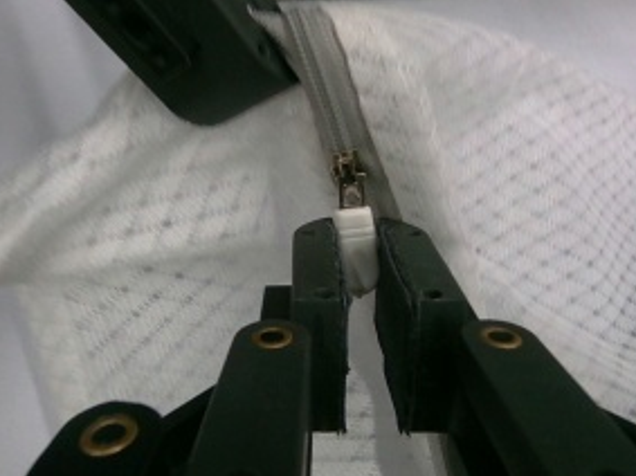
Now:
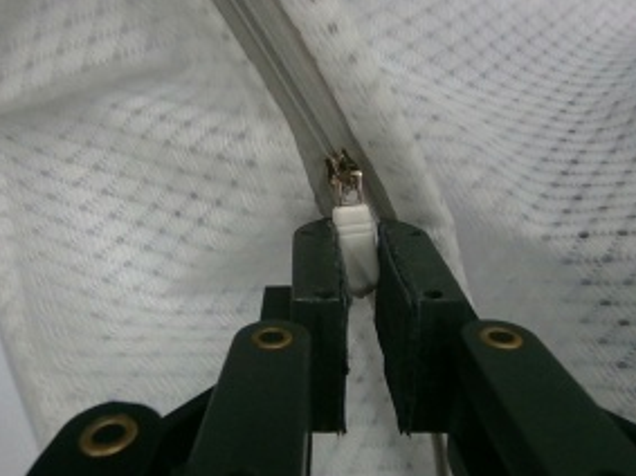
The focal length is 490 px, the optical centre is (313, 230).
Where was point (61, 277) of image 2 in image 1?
hidden
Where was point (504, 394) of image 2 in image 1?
on the gripper
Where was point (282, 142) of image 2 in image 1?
hidden
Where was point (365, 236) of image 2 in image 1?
moved
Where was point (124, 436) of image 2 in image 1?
on the gripper
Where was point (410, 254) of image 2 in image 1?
on the gripper
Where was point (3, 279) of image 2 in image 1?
hidden
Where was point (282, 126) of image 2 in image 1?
hidden
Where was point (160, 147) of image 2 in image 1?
hidden
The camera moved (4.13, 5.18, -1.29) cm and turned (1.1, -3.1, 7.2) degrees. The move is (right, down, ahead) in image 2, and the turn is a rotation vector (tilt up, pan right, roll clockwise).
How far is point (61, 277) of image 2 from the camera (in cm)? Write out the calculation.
In image 1: hidden, so can't triangulate
Estimated depth ≈ 12.7 cm
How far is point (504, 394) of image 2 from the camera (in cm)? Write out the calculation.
In image 1: it moves with the camera, so can't triangulate
Estimated depth ≈ 5.5 cm
